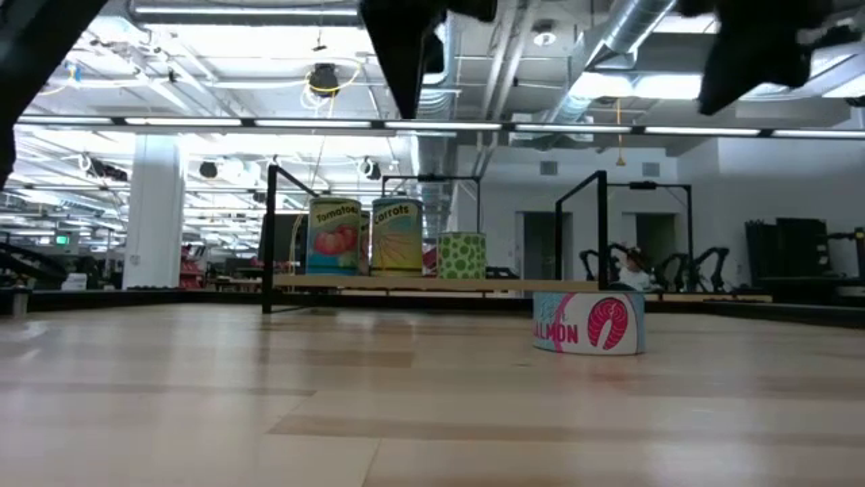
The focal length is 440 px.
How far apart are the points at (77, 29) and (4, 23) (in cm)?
4.8
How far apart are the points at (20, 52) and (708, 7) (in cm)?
58.8
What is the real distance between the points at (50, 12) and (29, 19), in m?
0.016
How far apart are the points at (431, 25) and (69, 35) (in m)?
0.325
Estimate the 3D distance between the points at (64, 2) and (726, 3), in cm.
53.1
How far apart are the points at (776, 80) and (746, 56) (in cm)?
11.9
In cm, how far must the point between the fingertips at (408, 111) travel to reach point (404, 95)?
1.5
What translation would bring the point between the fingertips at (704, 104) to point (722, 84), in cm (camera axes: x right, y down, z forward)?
0.0, -0.9, -2.1
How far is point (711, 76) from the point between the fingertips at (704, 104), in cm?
2.3
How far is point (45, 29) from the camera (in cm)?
37.1
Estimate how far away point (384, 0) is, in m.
0.320
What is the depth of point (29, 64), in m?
0.377
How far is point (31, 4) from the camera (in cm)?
36.2
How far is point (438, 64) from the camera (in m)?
0.431
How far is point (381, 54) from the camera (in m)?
0.339
